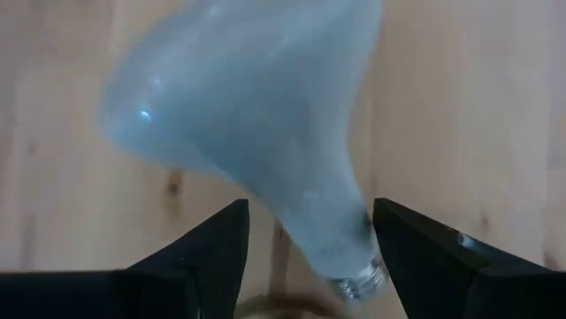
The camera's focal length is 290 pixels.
The distance between the lens and the spot at (81, 181) is 0.135 m.
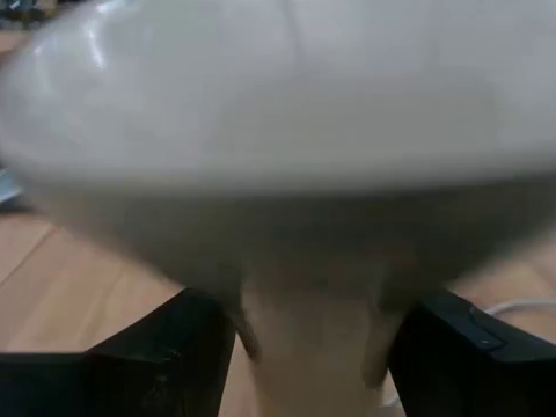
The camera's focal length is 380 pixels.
The distance between the lens and the spot at (172, 305) is 0.075 m.
